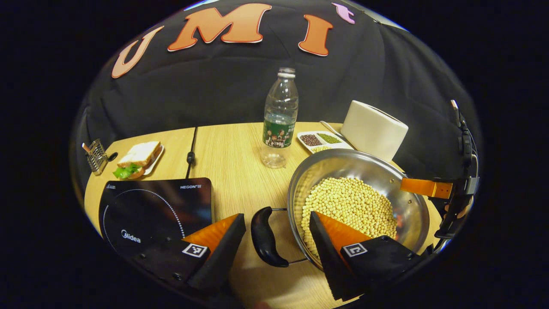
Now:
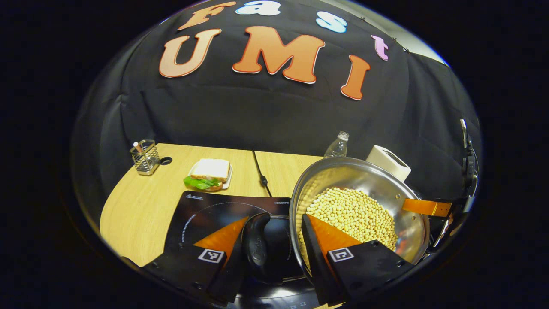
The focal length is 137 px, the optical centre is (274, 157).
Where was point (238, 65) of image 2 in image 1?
[173, 45]
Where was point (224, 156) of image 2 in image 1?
[164, 138]
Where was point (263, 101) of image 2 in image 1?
[202, 70]
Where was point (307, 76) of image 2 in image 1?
[251, 36]
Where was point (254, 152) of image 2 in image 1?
[197, 128]
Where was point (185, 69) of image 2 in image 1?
[129, 65]
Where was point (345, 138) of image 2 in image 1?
[290, 74]
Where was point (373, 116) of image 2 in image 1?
[346, 75]
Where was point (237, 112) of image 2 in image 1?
[177, 89]
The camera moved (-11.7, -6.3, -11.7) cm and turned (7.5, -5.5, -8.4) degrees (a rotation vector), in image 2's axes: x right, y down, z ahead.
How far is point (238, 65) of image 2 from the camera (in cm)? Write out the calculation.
In image 1: (173, 45)
Lens distortion: too large to triangulate
Depth ≈ 39.8 cm
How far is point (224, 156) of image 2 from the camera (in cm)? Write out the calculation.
In image 1: (164, 138)
Lens distortion: too large to triangulate
Depth ≈ 48.8 cm
